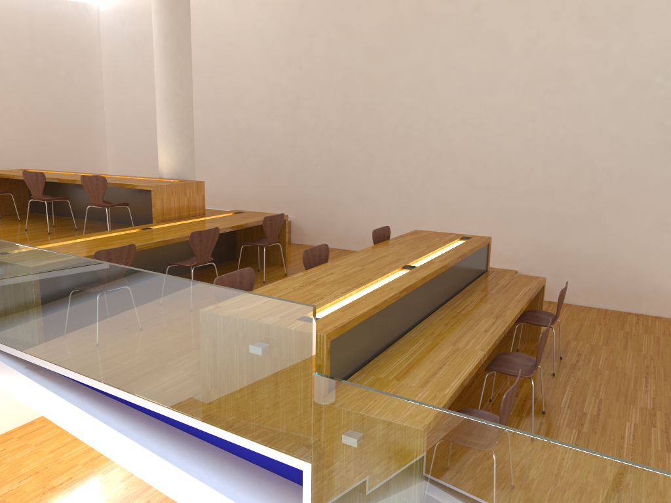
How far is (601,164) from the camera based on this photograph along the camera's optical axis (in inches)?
244

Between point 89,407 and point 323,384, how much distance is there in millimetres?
1899

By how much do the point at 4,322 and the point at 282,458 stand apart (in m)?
2.51

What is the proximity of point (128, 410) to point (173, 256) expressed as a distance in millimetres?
2671

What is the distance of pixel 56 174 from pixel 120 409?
4.41 meters

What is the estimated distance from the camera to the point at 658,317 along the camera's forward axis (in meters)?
6.13

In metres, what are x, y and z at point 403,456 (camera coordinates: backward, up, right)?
(-2.45, -0.86, 0.29)

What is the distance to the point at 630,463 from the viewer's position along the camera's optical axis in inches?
77.3

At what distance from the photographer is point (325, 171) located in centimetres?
782

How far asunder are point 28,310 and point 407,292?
2.54 metres

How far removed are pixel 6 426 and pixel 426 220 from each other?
273 inches

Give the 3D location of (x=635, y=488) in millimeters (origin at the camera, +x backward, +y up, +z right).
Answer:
(-1961, -799, 1014)

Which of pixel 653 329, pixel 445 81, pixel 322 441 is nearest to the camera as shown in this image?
pixel 322 441

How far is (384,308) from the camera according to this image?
337 centimetres

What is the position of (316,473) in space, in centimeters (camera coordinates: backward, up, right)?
(-274, -105, -9)

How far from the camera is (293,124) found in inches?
312

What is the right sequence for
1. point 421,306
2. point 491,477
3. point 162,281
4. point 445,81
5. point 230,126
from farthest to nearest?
1. point 230,126
2. point 445,81
3. point 421,306
4. point 162,281
5. point 491,477

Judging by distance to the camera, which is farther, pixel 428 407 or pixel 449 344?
pixel 449 344

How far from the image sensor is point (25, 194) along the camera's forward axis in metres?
8.02

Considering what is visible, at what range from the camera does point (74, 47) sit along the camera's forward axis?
29.5 feet

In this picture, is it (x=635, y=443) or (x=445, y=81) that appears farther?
(x=445, y=81)

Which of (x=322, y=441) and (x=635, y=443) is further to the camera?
(x=635, y=443)

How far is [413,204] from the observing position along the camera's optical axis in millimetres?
7293
